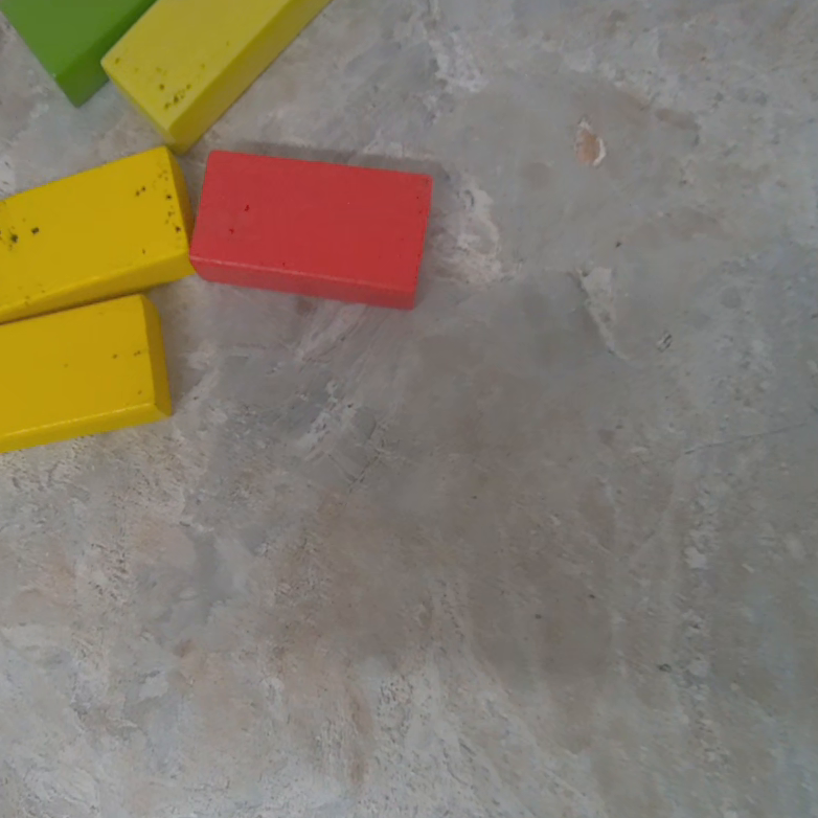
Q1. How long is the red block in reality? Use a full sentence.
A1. End to end, the red block spans about 2.4 inches.

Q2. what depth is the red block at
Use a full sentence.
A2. The red block sits 7.3 inches from the camera.

